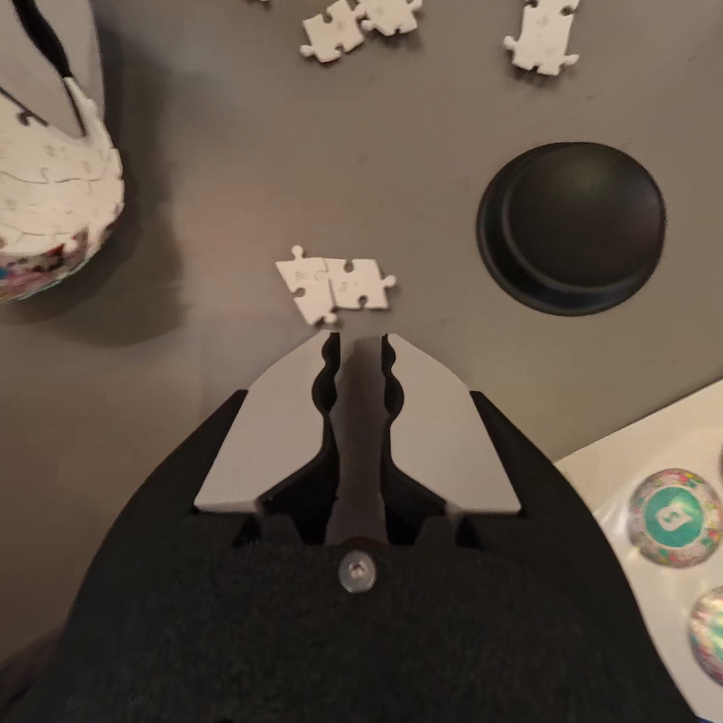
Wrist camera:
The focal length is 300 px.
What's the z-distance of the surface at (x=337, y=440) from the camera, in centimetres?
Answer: Its depth is about 15.5 centimetres.
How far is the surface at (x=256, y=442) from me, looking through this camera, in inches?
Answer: I'd say 3.0 inches.
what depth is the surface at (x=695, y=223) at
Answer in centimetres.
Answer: Somewhere near 15.3 centimetres.
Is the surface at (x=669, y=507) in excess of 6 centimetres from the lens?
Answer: yes
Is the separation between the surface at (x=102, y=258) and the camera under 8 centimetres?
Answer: no
